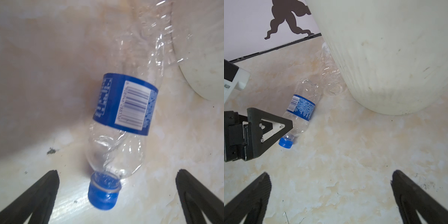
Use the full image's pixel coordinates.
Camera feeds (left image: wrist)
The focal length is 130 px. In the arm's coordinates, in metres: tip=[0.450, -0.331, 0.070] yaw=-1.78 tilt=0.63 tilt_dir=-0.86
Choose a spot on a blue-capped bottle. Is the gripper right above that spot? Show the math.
Blue-capped bottle: at (126, 104)
Going straight down, the gripper lands at: (95, 154)
Gap right in the picture: about 0.010 m
Gap up in the picture: about 0.052 m
Picture right, in the arm's axes = (cos(yaw), sin(yaw)) = (cos(-1.78), sin(-1.78)) = (-0.208, -0.978)
Picture up, in the arm's axes = (-sin(yaw), cos(yaw)) = (0.978, -0.208)
Move = gap right * picture right + gap up * picture up = 0.010 * (-0.208, -0.978) + 0.052 * (0.978, -0.208) = (0.049, -0.021) m
Target = tip + move = (0.450, -0.331) + (0.049, -0.021) = (0.499, -0.352) m
Distance to move = sqrt(0.049^2 + (-0.021)^2) = 0.053 m
Lined up (within 0.02 m)? 0.053 >= 0.02, so no
